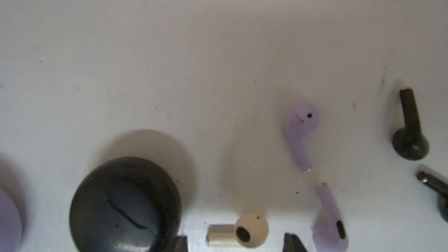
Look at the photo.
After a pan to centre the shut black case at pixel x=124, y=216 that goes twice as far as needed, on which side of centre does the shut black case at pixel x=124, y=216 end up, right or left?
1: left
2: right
2

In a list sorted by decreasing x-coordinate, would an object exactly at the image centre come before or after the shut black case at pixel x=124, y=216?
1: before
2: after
1

